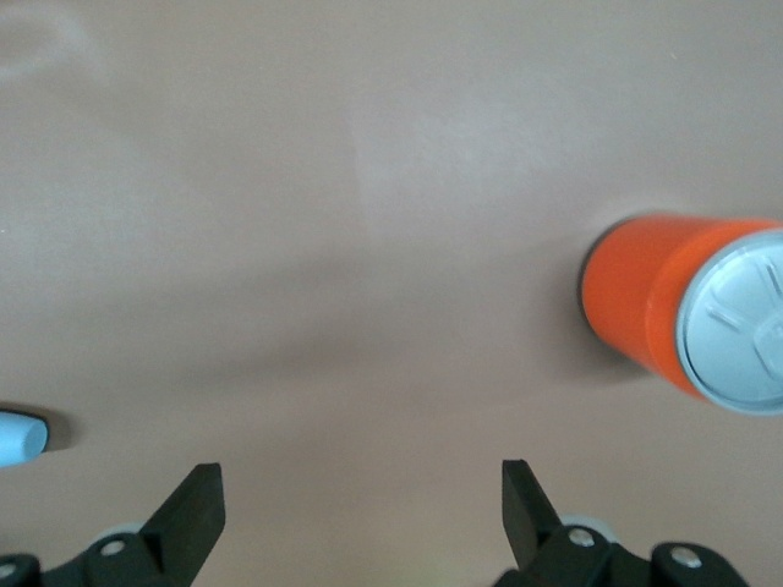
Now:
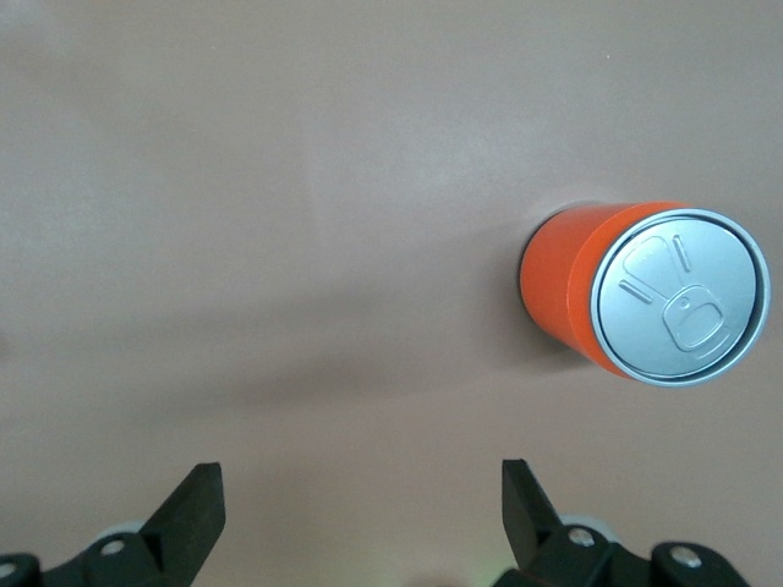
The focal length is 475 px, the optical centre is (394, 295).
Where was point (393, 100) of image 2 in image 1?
[447, 112]
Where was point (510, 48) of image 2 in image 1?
[570, 51]
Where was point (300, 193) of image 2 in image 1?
[353, 212]
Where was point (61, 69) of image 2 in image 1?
[107, 94]
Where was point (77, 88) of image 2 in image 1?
[123, 113]
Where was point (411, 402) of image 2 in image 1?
[470, 418]
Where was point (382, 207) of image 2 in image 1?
[437, 222]
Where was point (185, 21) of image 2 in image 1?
[229, 38]
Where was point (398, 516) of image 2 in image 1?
[457, 529]
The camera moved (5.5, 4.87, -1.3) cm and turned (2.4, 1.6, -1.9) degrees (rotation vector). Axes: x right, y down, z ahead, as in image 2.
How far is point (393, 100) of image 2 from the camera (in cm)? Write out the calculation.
Match in image 1: (447, 112)
Lens distortion: small
Corrected for the turn = (447, 112) rotated by (-2.4, -1.6, 1.9) degrees = (439, 137)
Disparity in x = 439 - 393 = 46 px
Pixels from centre = 439 - 394 = 45 px
Depth = (focal length * move right - pixels from centre * move ahead) / disparity = (475 * 5.5 - 45 * (-1.3)) / 46 = (2612.5 - (-58.5)) / 46 = 2671 / 46 = 58.1 cm
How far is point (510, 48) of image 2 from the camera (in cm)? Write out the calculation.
Match in image 1: (570, 51)
Lens distortion: small
Corrected for the turn = (570, 51) rotated by (-2.4, -1.6, 1.9) degrees = (559, 83)
Disparity in x = 559 - 510 = 49 px
Pixels from centre = 559 - 394 = 165 px
Depth = (focal length * move right - pixels from centre * move ahead) / disparity = (475 * 5.5 - 165 * (-1.3)) / 49 = (2612.5 - (-214.5)) / 49 = 2827 / 49 = 57.7 cm
